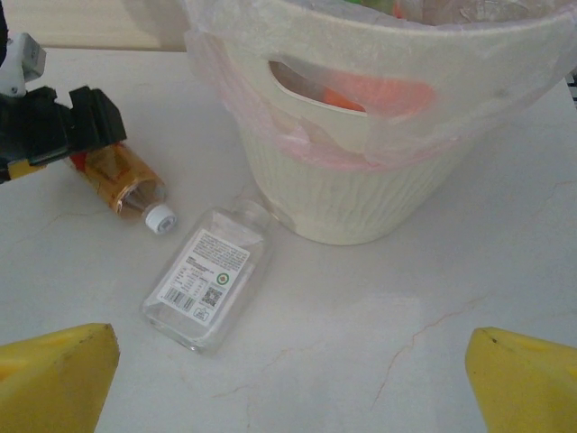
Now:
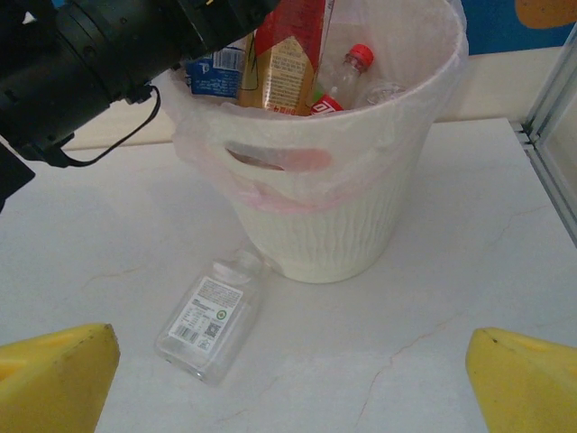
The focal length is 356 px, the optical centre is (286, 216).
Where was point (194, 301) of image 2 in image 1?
[188, 260]
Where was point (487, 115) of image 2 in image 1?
hidden
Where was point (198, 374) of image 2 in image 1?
[193, 348]
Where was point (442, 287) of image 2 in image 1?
[473, 260]
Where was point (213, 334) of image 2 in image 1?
[212, 302]
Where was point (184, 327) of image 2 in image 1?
[176, 291]
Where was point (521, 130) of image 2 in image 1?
[572, 82]
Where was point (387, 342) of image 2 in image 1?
[409, 318]
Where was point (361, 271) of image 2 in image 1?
[385, 234]
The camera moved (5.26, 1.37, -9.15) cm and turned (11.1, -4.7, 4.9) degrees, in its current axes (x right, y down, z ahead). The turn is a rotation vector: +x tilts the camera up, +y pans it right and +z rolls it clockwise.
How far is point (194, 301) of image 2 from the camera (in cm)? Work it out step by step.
Same point in image 1: (188, 260)
Lens distortion: small
Corrected for the turn = (188, 260) rotated by (-11.1, 4.7, -4.9) degrees = (222, 338)
Shift in y = 338 - 301 = 37 px
Pixels from centre = 338 - 216 = 122 px
Depth = (focal length * move down - pixels from centre * move ahead) / shift = (356 * 1.37 - 122 * (-9.15)) / 37 = (487.72 - (-1116.3)) / 37 = 1604.02 / 37 = 43.4 cm
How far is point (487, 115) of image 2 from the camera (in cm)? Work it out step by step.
Same point in image 1: hidden, so can't triangulate
Depth by eye ~ 65.3 cm
